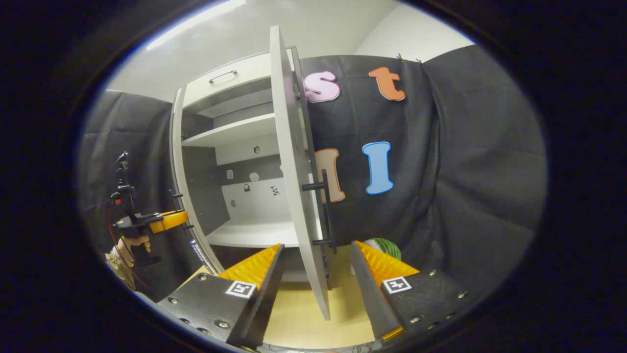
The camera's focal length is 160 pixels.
<question>How far is the spot at pixel (190, 208) from me, looking through this camera? Give it in centimetres.</question>
<answer>Estimated at 36.9 cm.</answer>
<question>How far away does the spot at pixel (275, 170) sit from the point where this was shot? Give it in centimetres.</question>
<answer>63.2 cm or so.</answer>
<question>Need depth of the spot at pixel (229, 75) from the camera. Give it in centimetres.</question>
<answer>Somewhere near 29.7 cm.</answer>
<question>Camera-to-spot at pixel (249, 82) range? Give it in centimetres.</question>
<answer>31.5 cm, roughly.</answer>
<question>Depth to the spot at pixel (423, 266), please. Give it in centimetres.</question>
<answer>The spot at pixel (423, 266) sits about 65.0 cm away.</answer>
<question>If I'm looking through this camera, how far away is the spot at pixel (395, 163)? Give it in centimetres.</question>
<answer>I'd say 58.6 cm.</answer>
<question>Looking at this photo, what's the depth of the spot at pixel (356, 144)? Give it in centimetres.</question>
<answer>The depth is 59.8 cm.</answer>
